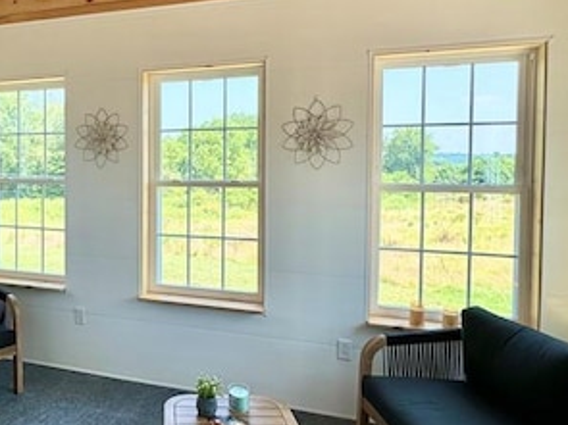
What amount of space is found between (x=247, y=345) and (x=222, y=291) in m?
0.37

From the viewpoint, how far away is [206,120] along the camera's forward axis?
3427mm

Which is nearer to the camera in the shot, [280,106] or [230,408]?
[230,408]

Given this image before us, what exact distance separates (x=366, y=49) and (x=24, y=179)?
101 inches

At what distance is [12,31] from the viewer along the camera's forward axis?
341 cm

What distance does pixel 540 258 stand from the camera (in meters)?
3.23

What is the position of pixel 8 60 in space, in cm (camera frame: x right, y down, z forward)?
(-203, -113, 344)

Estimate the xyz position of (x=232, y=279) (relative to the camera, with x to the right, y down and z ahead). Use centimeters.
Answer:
(-37, 44, 349)

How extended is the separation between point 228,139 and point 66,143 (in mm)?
1155

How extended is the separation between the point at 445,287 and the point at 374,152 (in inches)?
34.3

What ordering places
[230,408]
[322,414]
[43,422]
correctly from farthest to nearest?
[322,414], [43,422], [230,408]

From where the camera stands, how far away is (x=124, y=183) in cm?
341

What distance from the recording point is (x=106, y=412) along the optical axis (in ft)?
9.92

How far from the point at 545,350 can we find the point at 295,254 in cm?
128

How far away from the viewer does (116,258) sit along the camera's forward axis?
3459mm

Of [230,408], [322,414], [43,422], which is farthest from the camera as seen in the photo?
[322,414]

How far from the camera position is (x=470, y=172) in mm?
3301

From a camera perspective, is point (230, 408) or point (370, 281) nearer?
point (230, 408)

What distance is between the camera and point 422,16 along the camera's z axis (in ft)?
10.2

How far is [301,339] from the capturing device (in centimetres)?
334

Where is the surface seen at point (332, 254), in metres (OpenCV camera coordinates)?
(0.24, 0.24, 3.28)

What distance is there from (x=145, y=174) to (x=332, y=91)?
130cm
